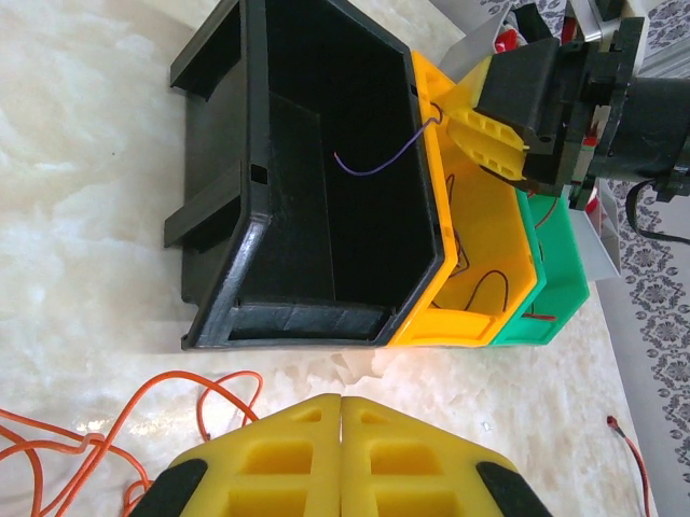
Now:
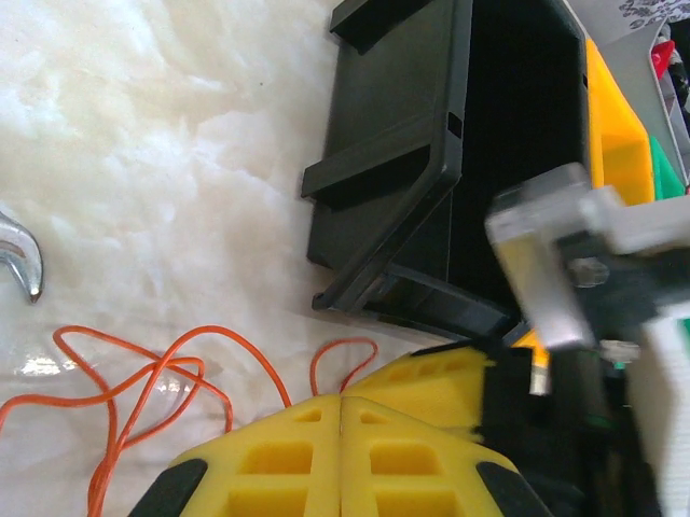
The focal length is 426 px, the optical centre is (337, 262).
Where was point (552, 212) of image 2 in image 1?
moved
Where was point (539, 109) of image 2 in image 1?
[384, 122]
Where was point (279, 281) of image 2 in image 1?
[163, 329]
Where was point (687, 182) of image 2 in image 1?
hidden
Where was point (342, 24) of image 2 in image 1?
[180, 77]
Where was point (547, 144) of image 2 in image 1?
[393, 154]
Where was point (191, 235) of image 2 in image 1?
[65, 309]
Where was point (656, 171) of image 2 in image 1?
hidden
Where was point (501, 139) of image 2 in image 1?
[359, 152]
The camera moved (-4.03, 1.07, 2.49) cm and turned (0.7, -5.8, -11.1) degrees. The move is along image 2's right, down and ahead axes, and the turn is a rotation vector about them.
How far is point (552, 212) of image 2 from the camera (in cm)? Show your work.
Match in image 1: it moved, so can't triangulate
Depth by eye ~ 9.0 cm
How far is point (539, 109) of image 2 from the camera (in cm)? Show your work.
Match in image 1: (384, 122)
Lens distortion: small
Without the rotation = (384, 122) rotated by (-0.7, 5.8, 11.1) degrees = (454, 141)
Parallax in x = 454 - 539 = -85 px
Pixels from centre = 454 - 337 = 117 px
Depth = (focal length * move right - pixels from centre * move ahead) / parallax = (426 * (-4.03) - 117 * 2.49) / (-85) = (-1716.78 - 291.33) / (-85) = -2008.11 / (-85) = 23.6 cm
